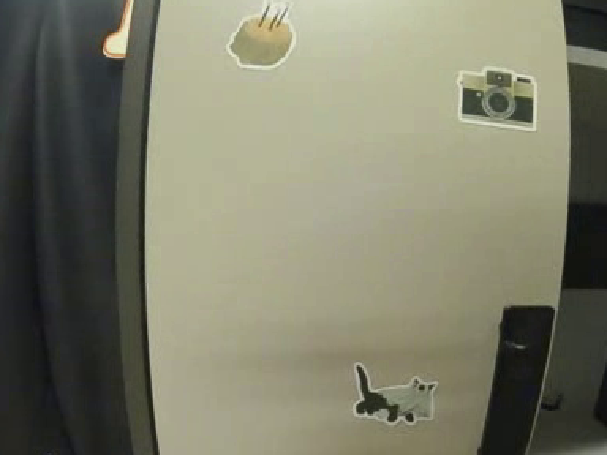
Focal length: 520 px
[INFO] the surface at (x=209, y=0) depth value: 10.7 inches.
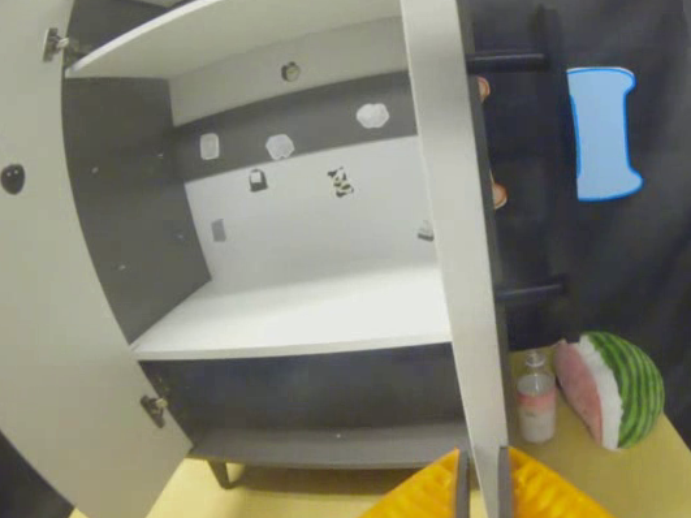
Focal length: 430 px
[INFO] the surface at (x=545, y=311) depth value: 24.0 inches.
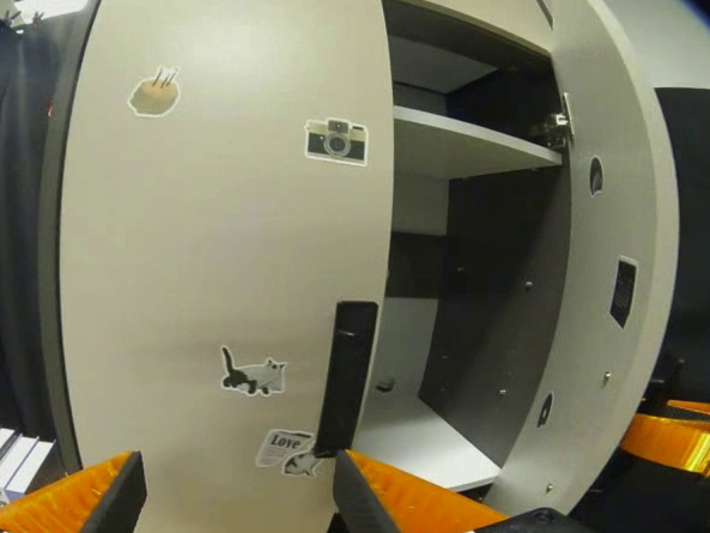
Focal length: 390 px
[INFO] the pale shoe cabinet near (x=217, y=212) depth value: 10.0 inches.
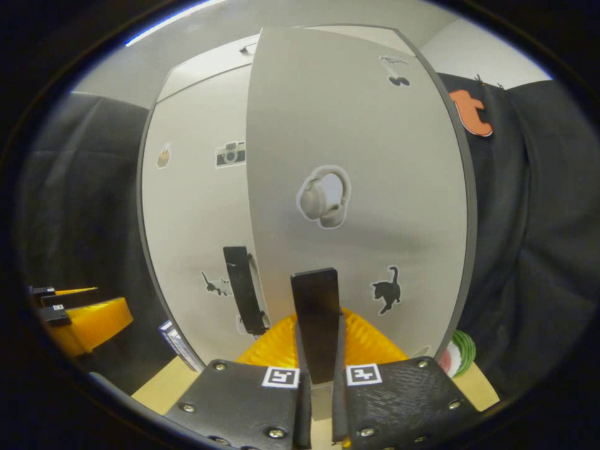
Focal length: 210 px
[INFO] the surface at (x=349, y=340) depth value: 3.7 inches.
